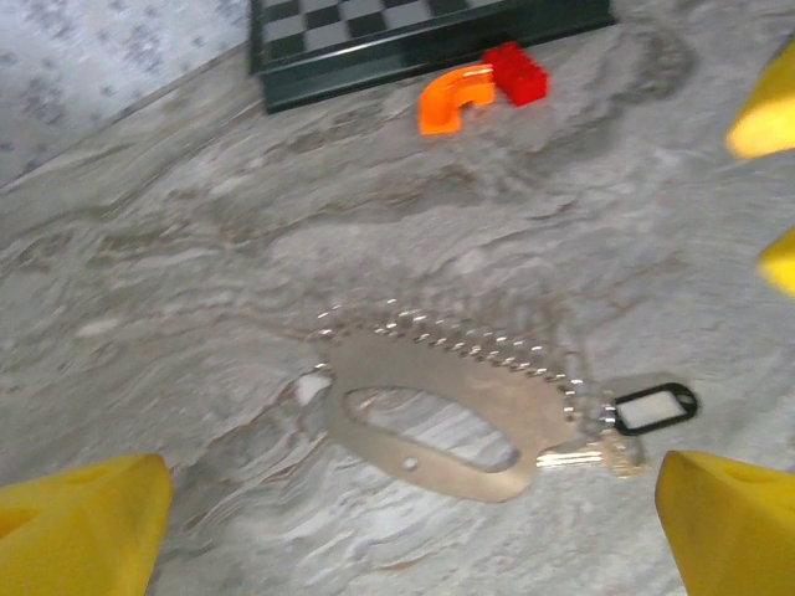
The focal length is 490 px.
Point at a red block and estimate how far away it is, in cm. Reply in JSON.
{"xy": [519, 77], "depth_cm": 41.0}
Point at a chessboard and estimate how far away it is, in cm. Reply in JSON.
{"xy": [318, 50], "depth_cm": 44.8}
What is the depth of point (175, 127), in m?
0.488
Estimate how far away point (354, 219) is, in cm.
37.2
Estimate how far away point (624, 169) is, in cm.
35.6
